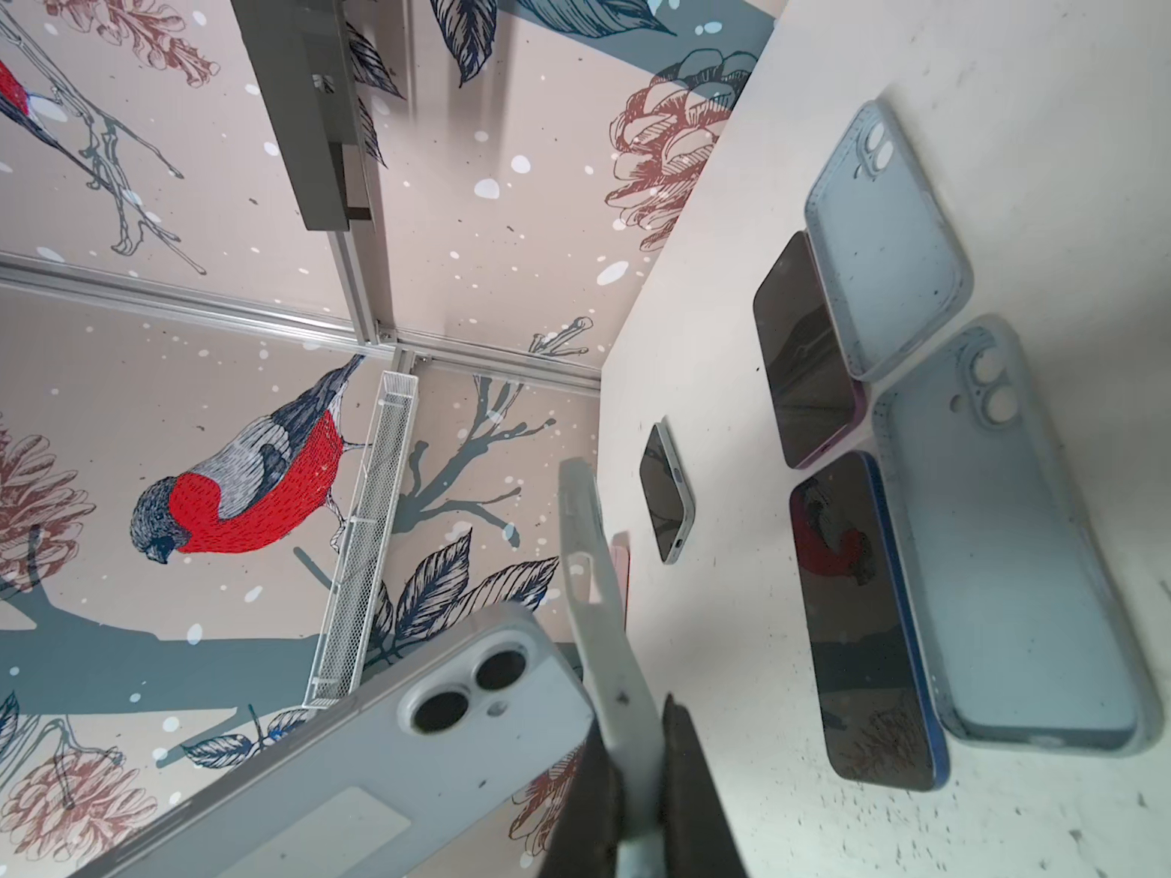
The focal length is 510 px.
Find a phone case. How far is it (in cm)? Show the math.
Pixel: (1030, 648)
Opposite edges: (908, 593), (1086, 523)
Size in pixels = sqrt((1086 - 908)^2 + (593 - 523)^2) = 191 px
True size: about 7.4 cm
Distance = focal length * true size / size in pixels = 510 * 7.4 / 191 = 19.8 cm
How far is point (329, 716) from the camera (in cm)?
13.0
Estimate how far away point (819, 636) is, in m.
0.284
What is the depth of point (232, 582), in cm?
73.2
